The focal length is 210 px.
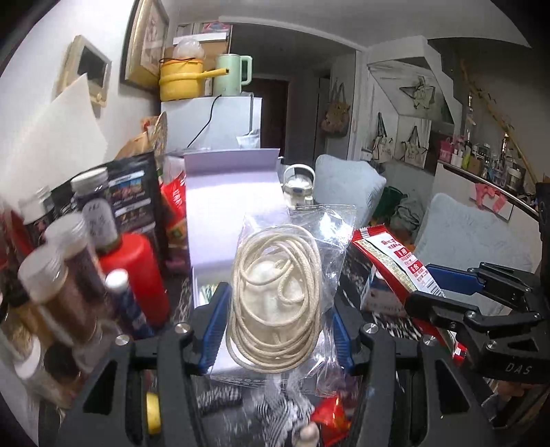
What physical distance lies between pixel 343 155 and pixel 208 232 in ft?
6.773

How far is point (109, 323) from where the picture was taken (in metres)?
0.186

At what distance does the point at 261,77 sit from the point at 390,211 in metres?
3.147

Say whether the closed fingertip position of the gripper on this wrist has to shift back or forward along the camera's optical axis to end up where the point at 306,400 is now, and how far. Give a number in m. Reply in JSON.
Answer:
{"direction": "forward", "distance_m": 0.056}

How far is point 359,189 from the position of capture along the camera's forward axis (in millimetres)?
712

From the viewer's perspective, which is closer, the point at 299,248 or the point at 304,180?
the point at 299,248

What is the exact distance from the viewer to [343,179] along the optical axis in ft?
2.693

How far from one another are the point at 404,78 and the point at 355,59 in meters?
0.662

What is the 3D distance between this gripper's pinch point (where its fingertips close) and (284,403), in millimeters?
168

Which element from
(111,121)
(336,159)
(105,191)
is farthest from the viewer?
(336,159)

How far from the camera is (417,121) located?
1.843m

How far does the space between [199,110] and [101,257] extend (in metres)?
0.888

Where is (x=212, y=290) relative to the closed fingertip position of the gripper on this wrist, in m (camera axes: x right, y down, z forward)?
(-0.121, 0.080, 0.262)

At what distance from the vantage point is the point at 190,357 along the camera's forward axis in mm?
63

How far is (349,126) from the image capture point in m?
1.873

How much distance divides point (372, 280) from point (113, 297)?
0.412 m

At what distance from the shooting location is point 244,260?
4.43 inches

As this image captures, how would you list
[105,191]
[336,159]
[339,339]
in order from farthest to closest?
[336,159], [105,191], [339,339]

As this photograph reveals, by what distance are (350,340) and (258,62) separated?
137.97 inches

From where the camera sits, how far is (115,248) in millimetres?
245

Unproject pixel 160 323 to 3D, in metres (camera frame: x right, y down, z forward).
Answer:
(-0.203, 0.162, 0.313)

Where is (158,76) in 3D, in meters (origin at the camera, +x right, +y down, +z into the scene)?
(-0.566, -0.766, 0.707)

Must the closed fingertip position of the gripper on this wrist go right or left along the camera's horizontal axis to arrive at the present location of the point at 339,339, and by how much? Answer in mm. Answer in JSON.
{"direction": "right", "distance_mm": 28}

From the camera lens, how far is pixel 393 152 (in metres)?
1.969

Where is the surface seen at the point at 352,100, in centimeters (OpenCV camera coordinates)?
(78.9, -131.6, 170.3)

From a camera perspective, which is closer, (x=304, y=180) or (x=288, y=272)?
(x=288, y=272)

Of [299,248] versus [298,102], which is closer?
[299,248]
